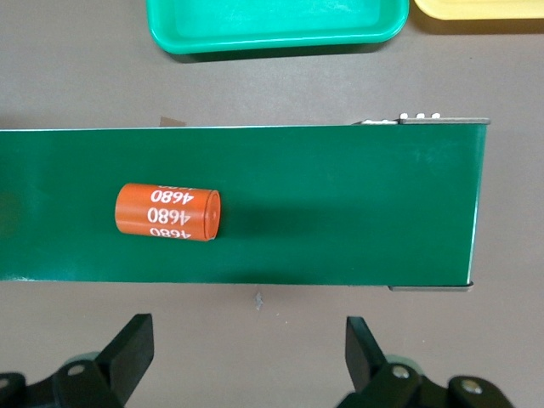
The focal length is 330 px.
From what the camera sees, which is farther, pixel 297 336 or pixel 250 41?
pixel 297 336

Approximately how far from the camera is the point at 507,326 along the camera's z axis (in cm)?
38.8

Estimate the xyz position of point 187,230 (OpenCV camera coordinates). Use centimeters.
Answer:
(-7.1, 2.1, 26.8)

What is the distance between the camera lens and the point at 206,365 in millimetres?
418

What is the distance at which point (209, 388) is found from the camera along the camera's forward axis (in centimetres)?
42.3

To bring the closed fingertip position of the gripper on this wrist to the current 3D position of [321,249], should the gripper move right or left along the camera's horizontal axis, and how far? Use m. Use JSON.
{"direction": "right", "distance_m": 0.055}

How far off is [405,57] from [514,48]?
0.356 ft

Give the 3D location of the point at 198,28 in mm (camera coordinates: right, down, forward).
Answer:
(-80, -186, 343)

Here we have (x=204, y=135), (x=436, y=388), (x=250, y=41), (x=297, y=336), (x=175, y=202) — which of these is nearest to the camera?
(x=436, y=388)

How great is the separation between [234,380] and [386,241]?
0.893 ft

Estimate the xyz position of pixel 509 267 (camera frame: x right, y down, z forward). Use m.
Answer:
(0.271, 0.071, 0.374)

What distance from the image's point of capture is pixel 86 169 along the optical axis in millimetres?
304

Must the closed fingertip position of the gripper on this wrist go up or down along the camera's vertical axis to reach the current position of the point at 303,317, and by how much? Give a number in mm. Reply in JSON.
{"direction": "down", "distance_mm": 76}

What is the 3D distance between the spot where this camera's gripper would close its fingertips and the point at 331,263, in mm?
159

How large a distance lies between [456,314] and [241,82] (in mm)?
364

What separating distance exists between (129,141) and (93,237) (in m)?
0.10

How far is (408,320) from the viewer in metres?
0.39

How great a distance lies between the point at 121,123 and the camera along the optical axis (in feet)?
1.20

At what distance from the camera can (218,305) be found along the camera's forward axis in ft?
1.32

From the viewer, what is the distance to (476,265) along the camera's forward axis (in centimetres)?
37.5

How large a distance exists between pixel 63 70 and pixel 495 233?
51.5cm

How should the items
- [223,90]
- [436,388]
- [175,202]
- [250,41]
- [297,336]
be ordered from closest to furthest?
[436,388], [175,202], [250,41], [223,90], [297,336]

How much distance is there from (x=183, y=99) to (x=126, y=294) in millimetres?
245

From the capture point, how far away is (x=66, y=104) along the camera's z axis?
0.37 m

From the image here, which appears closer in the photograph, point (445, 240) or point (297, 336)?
point (445, 240)

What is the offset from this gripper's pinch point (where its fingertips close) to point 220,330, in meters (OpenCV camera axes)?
(-0.056, 0.095, 0.243)

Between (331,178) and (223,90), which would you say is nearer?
(331,178)
